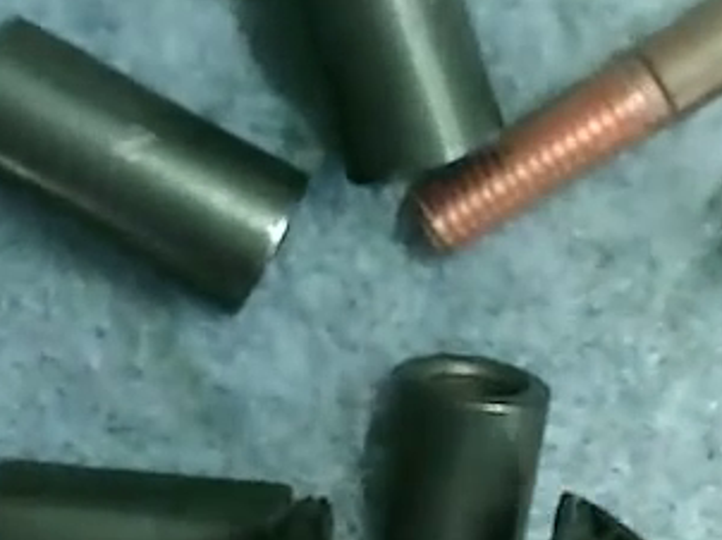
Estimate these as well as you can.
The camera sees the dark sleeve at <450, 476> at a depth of 0.118 metres.
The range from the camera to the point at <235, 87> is 0.121 metres.
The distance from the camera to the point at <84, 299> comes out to 0.126 metres.
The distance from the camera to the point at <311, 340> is 0.129 metres.
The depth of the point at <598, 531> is 0.119 metres.
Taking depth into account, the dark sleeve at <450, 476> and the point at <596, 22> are 0.053 metres apart.
